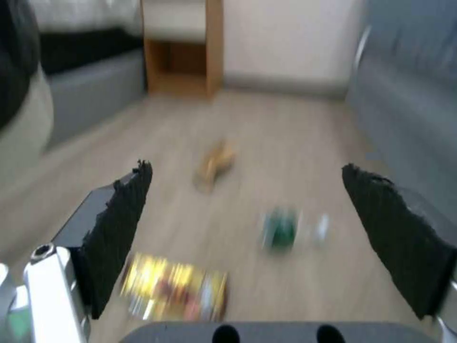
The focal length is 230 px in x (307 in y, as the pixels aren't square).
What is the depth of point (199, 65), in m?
1.609
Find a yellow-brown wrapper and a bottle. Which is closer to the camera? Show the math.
Yellow-brown wrapper: at (173, 291), depth ≈ 45.1 cm
Bottle: at (282, 228), depth ≈ 51.2 cm
Compare the depths: 45.1 < 51.2
Closer to the camera: yellow-brown wrapper
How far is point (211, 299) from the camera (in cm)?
44.0
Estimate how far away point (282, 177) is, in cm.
78.4
